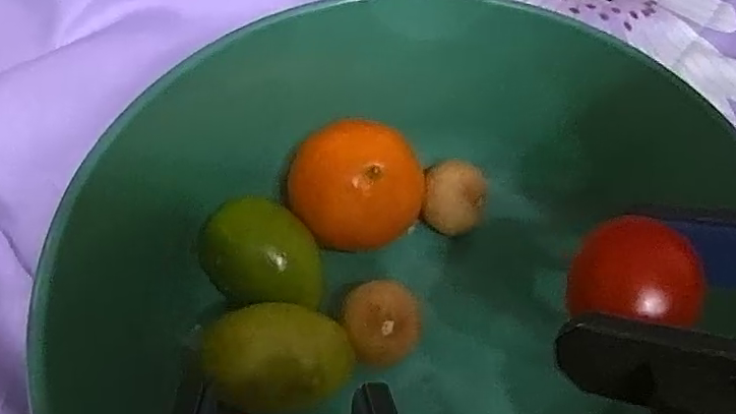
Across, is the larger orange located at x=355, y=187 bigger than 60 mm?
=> No
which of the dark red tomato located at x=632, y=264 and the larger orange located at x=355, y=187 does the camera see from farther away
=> The larger orange
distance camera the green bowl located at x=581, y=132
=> 198 mm
